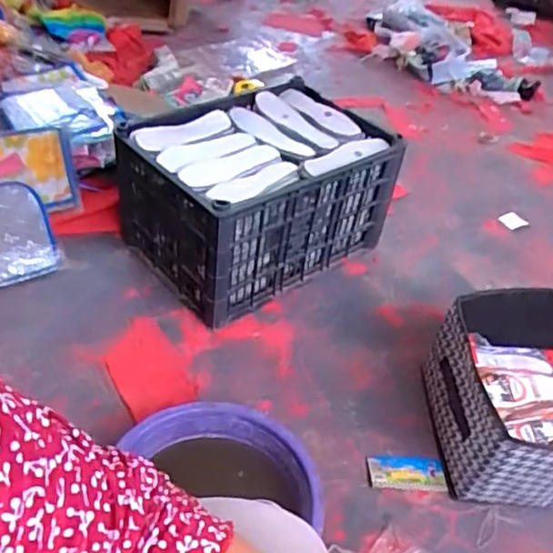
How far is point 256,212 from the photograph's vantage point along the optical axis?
102.3cm

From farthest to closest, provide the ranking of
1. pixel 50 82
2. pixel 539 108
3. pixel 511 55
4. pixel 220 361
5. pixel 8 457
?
pixel 511 55
pixel 539 108
pixel 50 82
pixel 220 361
pixel 8 457

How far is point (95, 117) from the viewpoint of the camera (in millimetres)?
1602

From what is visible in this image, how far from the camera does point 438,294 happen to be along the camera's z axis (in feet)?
4.312

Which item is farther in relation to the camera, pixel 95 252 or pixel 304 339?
pixel 95 252

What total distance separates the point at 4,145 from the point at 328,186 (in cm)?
84.3

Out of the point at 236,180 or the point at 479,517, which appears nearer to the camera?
the point at 479,517

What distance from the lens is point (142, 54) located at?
91.54 inches

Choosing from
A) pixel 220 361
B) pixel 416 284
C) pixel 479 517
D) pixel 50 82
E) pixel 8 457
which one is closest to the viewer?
pixel 8 457

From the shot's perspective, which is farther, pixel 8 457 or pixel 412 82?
pixel 412 82

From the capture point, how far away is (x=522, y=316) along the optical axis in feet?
3.401

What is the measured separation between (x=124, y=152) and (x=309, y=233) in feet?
1.326

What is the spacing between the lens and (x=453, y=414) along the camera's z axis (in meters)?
0.947

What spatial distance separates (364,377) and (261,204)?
0.371 m

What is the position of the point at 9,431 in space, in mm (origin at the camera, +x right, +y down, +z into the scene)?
(-107, 62, 236)

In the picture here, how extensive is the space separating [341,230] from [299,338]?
0.839 feet

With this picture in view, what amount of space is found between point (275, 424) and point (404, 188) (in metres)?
0.903

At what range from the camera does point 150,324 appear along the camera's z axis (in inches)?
44.84

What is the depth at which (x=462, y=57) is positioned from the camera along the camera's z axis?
79.75 inches

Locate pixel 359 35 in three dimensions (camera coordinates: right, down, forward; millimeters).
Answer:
(335, -972, 2368)

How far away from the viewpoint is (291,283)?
49.69 inches

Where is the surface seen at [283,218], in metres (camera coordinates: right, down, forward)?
(0.013, -0.108, 1.099)

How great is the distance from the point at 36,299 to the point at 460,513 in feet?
2.994
